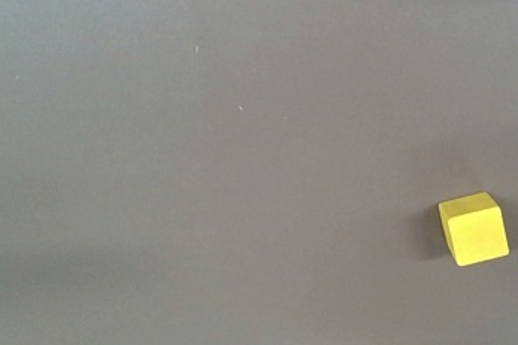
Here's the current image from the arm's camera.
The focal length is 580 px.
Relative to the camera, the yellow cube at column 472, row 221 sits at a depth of 20.6in.
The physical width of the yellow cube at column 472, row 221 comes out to 2.1in.
